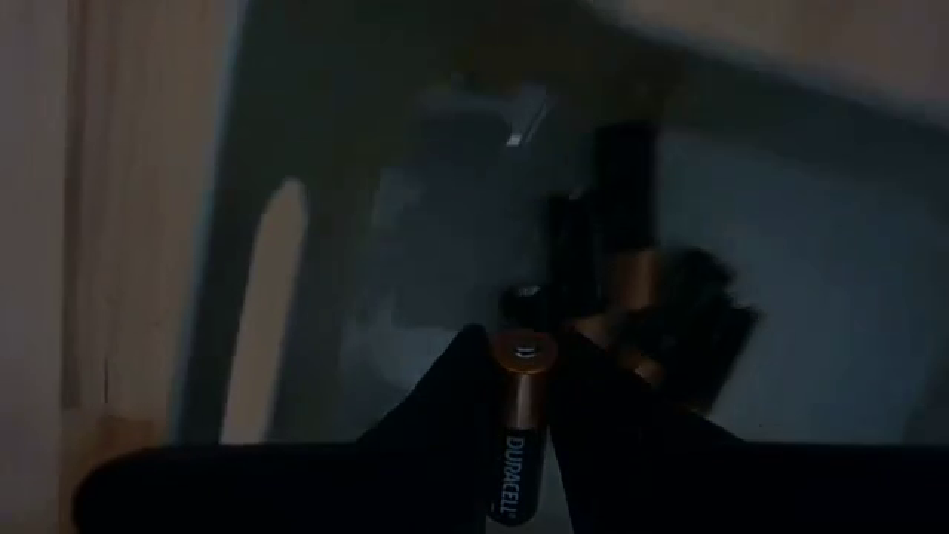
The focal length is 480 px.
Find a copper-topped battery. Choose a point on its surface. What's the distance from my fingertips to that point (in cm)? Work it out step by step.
Where the fingertips would meet: at (522, 355), depth ≈ 11.0 cm
Copper-topped battery: at (522, 347), depth ≈ 9.4 cm
Forward = object depth − fingertip depth = 9.4 − 11.0 = -1.6 cm
Right of the fingertips ≈ -0.1 cm
Down from the fingertips ≈ -0.4 cm
Straight-line distance = √(forward² + right² + down²) = √((-1.6)² + (-0.1)² + (-0.4)²) = 1.7 cm
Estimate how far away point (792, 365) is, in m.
0.16
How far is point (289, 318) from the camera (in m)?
0.14
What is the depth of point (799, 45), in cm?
13.9
